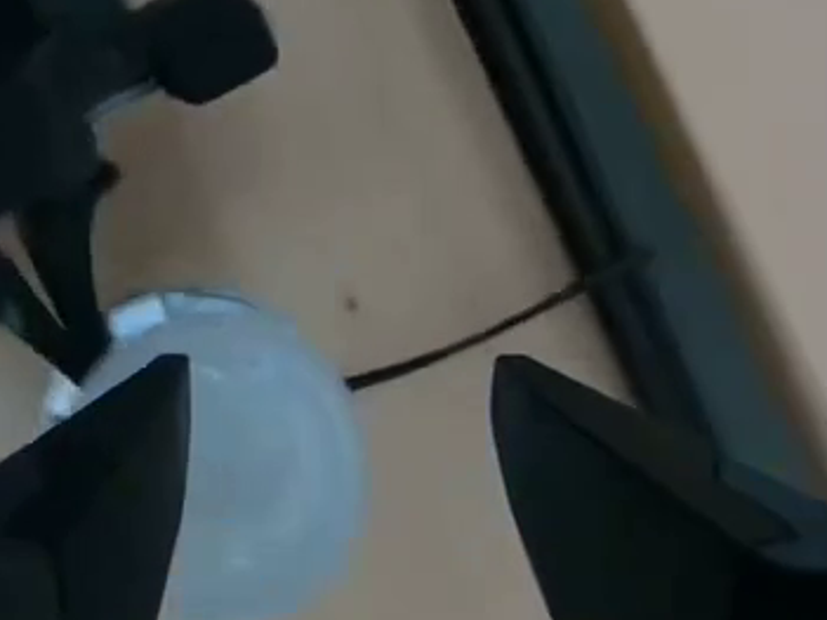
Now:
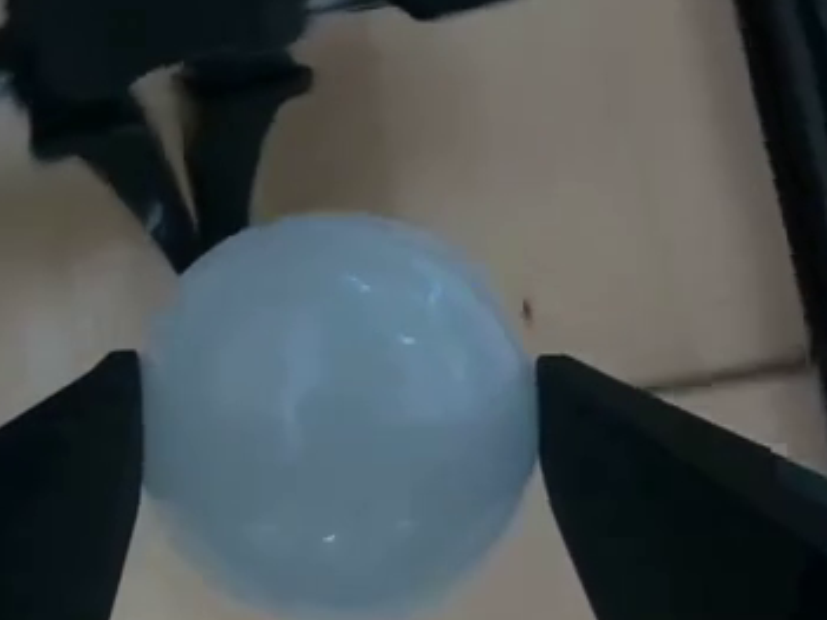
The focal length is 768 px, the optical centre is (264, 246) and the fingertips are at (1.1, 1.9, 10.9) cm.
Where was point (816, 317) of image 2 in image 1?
[576, 260]
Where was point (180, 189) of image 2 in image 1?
[35, 292]
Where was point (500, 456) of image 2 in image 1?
[356, 463]
